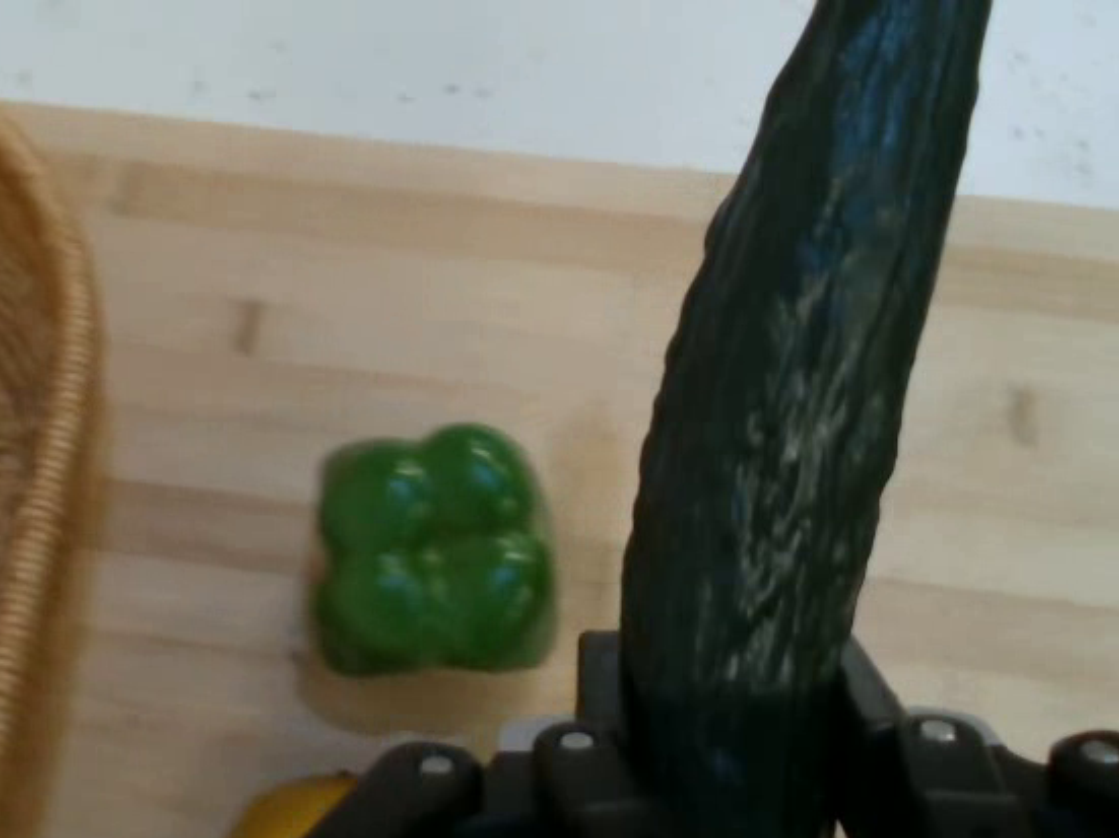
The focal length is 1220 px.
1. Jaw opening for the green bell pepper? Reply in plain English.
Just about 0.053 m.
